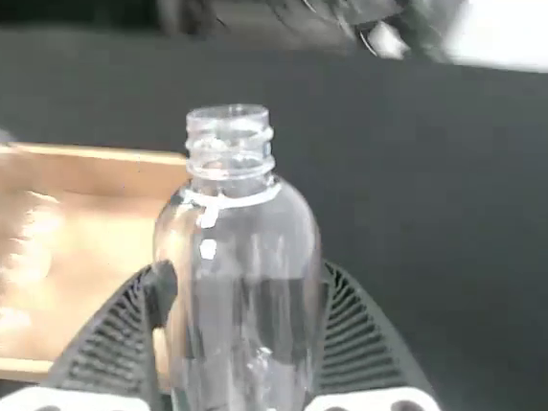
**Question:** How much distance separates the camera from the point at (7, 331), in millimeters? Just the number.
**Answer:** 298

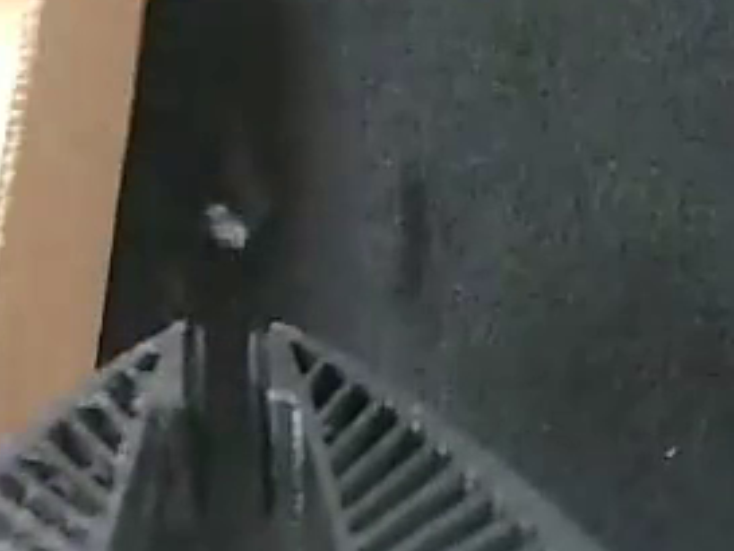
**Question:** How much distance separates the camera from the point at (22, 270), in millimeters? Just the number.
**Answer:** 158

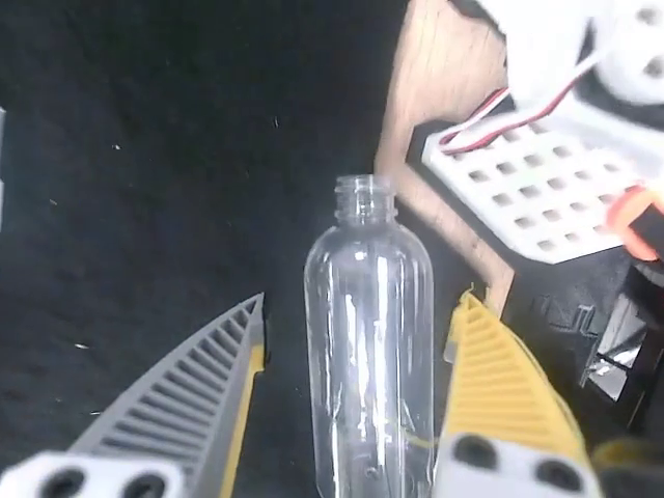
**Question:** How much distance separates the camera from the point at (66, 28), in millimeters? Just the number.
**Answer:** 177

